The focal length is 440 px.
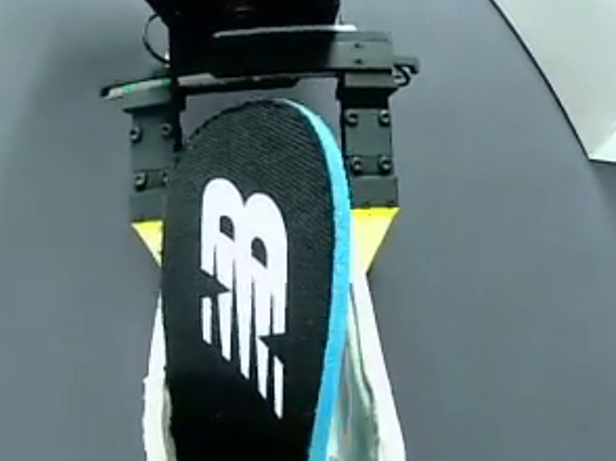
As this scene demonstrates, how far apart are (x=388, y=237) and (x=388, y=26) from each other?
214 mm

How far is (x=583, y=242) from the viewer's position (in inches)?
9.95

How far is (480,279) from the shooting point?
23.5cm

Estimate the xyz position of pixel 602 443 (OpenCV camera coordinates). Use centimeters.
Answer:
(17.2, 10.9, 18.9)

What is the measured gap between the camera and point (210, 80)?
178 mm

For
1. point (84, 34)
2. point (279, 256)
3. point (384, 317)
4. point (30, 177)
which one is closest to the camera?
point (279, 256)

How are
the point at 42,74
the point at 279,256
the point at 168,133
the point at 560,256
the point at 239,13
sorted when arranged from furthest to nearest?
the point at 42,74
the point at 560,256
the point at 168,133
the point at 239,13
the point at 279,256

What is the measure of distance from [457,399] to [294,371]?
135 millimetres

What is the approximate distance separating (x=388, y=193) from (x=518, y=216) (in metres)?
0.126

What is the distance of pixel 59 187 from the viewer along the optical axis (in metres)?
0.263

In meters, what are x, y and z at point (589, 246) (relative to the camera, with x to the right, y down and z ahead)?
(0.187, 0.000, 0.252)

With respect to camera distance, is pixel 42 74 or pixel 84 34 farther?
pixel 84 34

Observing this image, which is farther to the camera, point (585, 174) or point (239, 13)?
point (585, 174)

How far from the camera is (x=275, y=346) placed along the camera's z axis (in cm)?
10.9

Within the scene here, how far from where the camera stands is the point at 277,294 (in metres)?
0.111

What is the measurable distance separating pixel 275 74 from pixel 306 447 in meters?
0.139

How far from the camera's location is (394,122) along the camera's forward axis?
0.291 m

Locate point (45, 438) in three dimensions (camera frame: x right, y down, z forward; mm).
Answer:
(-141, 104, 184)

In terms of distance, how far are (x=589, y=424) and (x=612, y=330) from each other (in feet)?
0.208

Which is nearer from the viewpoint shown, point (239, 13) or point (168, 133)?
point (239, 13)

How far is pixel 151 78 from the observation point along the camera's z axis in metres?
0.176

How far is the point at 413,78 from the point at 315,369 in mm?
274

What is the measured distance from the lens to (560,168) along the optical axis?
282mm
